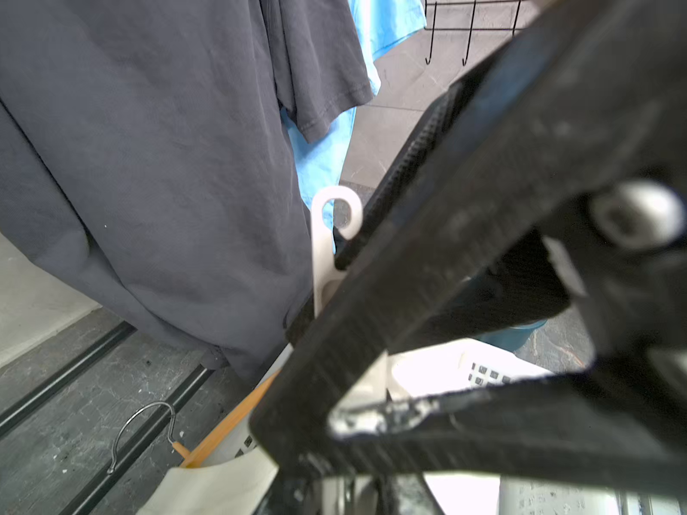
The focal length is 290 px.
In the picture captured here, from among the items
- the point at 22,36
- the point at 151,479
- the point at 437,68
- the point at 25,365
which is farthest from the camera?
the point at 437,68

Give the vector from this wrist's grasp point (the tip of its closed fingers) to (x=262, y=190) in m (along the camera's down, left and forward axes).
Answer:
(-0.122, 0.099, 0.246)

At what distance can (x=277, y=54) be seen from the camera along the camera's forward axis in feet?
1.023

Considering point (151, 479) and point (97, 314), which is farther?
point (97, 314)

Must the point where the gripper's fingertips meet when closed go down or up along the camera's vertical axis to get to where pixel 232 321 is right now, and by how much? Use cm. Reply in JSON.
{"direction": "down", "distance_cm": 2.7}

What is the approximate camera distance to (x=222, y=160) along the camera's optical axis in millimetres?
320

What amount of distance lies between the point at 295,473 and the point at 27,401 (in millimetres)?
474

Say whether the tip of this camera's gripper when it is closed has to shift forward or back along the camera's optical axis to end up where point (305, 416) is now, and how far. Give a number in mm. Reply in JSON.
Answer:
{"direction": "back", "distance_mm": 42}

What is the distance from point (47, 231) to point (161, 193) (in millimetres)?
94

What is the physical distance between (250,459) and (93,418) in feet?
0.884

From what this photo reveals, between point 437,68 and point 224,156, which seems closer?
point 224,156

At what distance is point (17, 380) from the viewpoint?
400 mm

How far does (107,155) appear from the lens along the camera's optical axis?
26.6cm

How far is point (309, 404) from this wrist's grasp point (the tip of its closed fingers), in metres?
0.049

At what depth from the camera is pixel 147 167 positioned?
0.953ft

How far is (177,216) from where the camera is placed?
32.0 cm

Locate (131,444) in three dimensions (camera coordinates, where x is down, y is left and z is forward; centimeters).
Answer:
(19.3, 23.4, 33.1)

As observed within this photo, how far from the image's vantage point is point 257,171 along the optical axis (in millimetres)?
330

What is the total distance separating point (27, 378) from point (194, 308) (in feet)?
0.873

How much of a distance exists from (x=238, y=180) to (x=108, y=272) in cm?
15.9

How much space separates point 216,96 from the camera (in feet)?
0.956

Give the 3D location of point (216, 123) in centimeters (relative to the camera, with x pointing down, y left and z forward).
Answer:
(-13.3, 13.4, 30.3)

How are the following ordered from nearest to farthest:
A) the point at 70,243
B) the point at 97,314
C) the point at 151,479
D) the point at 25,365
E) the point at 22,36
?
1. the point at 22,36
2. the point at 70,243
3. the point at 151,479
4. the point at 25,365
5. the point at 97,314

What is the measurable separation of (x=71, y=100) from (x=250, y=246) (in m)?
0.204

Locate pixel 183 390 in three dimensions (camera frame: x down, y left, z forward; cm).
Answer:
(15.5, 20.0, 37.3)

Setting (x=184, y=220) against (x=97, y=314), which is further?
(x=97, y=314)

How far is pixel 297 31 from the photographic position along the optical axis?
29.8 cm
